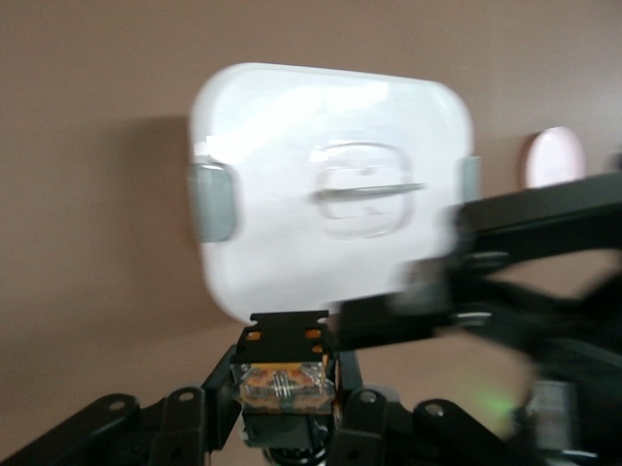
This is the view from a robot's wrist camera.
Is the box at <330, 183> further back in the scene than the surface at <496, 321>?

yes

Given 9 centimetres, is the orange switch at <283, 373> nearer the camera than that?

no

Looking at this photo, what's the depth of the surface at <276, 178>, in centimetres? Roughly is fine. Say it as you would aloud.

thirty-three centimetres

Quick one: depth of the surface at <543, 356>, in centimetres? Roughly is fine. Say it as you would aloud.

twelve centimetres

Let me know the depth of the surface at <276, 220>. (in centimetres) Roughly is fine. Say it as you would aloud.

thirty-four centimetres

